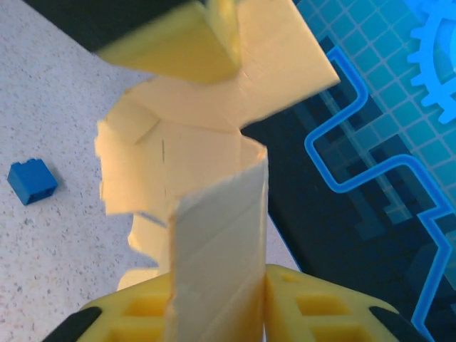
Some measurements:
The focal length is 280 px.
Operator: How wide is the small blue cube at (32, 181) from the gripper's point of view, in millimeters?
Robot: Close to 42 mm.
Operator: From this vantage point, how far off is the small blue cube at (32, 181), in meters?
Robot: Around 0.310 m.
